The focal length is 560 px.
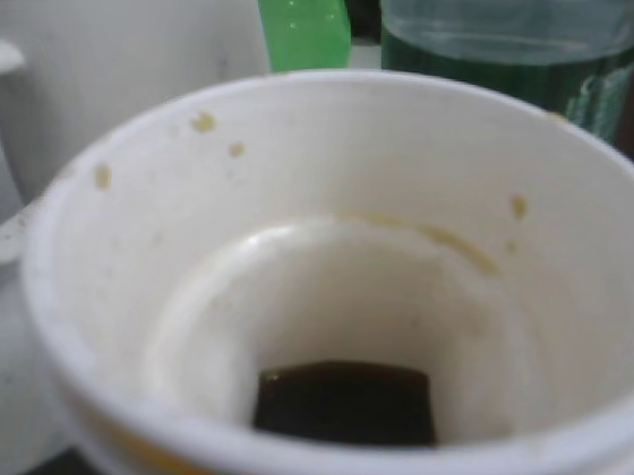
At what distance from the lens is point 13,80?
0.463ft

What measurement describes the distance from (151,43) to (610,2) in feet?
0.34

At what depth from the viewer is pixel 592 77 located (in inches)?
4.31

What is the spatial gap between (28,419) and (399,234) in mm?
100

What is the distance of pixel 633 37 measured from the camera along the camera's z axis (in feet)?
0.36

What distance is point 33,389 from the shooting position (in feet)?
0.47

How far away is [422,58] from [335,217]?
0.135ft

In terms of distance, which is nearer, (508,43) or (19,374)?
(508,43)

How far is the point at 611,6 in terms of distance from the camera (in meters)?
0.10

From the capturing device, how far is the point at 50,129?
148mm

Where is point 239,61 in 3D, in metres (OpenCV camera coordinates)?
(-0.023, -0.052, 0.162)

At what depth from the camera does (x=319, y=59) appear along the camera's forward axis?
25.2 centimetres

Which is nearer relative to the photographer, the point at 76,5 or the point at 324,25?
the point at 76,5

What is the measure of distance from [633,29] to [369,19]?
22.9 cm

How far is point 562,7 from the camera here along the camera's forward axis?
104mm

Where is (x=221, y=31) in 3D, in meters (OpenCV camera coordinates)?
(-0.026, -0.057, 0.152)

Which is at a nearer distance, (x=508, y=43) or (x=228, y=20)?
(x=508, y=43)
